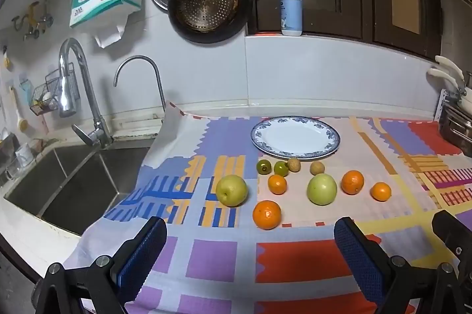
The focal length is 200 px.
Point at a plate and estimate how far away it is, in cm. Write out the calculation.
Pixel: (303, 138)
Edges: (251, 133), (339, 142)
Apparent span = √((339 - 251)² + (142 - 133)²) = 88 px
True span ≈ 21.6 cm
Depth = focal length × true span / apparent span = 200 × 21.6 / 88 = 49.1 cm
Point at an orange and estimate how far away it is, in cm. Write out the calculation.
Pixel: (266, 212)
Edges: (252, 214), (281, 214)
Apparent span = 281 - 252 = 29 px
True span ≈ 3.9 cm
Depth = focal length × true span / apparent span = 200 × 3.9 / 29 = 26.9 cm
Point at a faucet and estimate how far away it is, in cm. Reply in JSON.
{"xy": [101, 135], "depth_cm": 53.6}
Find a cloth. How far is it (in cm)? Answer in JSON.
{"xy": [228, 287], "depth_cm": 20.5}
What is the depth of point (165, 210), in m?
0.313
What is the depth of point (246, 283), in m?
0.209
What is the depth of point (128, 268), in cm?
6.3
